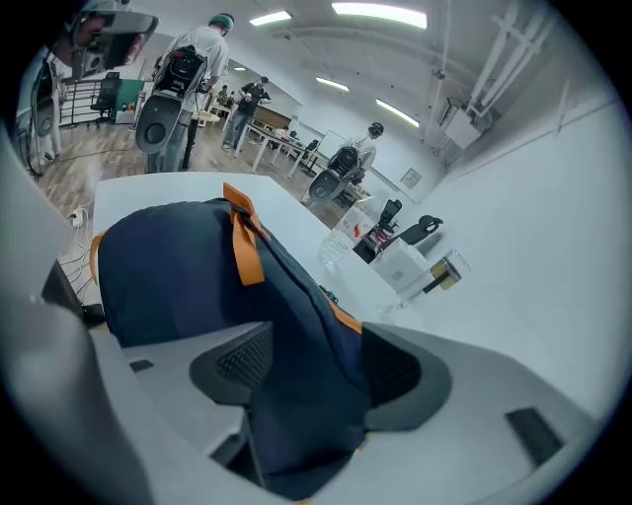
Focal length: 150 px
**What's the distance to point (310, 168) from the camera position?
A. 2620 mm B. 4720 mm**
B.

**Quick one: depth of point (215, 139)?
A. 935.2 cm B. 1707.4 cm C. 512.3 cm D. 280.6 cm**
D.

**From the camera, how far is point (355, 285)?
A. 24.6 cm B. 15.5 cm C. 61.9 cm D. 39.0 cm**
D.

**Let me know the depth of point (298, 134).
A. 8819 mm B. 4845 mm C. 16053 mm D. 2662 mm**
B.

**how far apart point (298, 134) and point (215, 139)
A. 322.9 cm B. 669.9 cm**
A.

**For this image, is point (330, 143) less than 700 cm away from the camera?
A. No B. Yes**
B.

